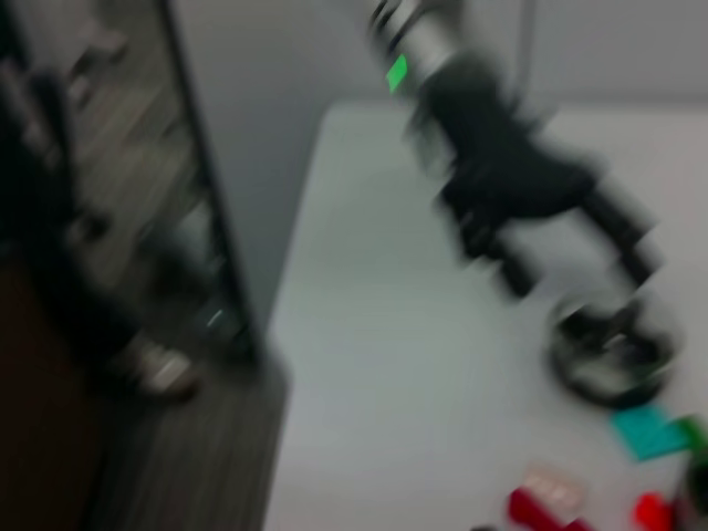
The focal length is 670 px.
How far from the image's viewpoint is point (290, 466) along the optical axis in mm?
410

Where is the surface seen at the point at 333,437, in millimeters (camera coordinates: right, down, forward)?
(-17, 107, 424)

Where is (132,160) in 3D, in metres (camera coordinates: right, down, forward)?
(-0.784, -0.366, 2.311)

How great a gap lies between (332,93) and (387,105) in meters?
0.073

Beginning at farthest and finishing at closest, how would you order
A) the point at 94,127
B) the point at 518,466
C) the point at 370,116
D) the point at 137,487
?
the point at 94,127, the point at 137,487, the point at 370,116, the point at 518,466

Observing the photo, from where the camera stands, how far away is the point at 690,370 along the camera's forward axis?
446 millimetres

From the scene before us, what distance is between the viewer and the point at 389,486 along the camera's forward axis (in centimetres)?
39.6

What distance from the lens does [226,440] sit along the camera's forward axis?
141.3 centimetres

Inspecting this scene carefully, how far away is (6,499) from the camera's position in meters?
1.020

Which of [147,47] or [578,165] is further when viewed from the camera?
[147,47]

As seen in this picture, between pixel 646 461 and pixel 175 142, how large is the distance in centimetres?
221.9

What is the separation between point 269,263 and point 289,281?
1.764ft

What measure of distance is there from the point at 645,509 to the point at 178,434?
1.217 meters

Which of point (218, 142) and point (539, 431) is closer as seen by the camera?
point (539, 431)

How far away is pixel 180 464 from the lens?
4.533 feet

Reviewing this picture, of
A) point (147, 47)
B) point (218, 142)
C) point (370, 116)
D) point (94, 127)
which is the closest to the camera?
point (370, 116)

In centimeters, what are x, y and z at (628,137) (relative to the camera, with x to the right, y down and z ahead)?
(26.7, -13.0, 67.3)

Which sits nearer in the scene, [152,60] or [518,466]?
[518,466]

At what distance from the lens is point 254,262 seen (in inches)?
42.27

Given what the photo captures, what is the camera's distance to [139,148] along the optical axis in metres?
2.364

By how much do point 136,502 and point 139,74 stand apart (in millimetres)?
2021

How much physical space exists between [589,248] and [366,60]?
15.40 inches

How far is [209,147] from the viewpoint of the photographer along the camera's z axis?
0.902 metres
